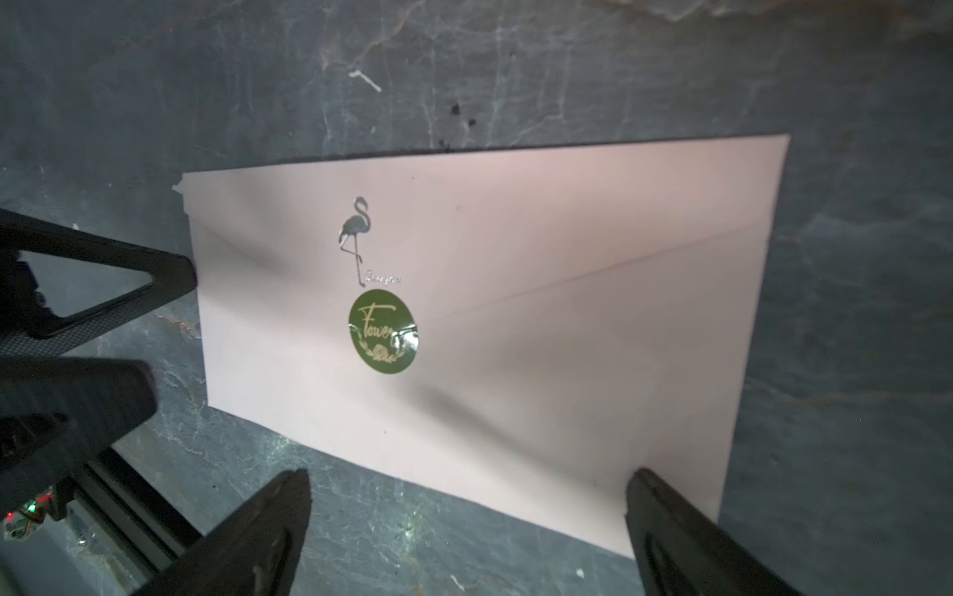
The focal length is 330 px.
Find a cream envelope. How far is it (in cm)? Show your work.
Pixel: (577, 263)
Edges: (485, 152), (504, 512)
Size in pixels = sqrt((504 - 485)**2 + (512 - 152)**2) = 361 px
True size ~ 11.2 cm
Depth = focal length * true size / size in pixels = 330 * 11.2 / 361 = 10.2 cm
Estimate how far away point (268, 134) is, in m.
0.13
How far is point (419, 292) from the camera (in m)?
0.12
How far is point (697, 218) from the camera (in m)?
0.08
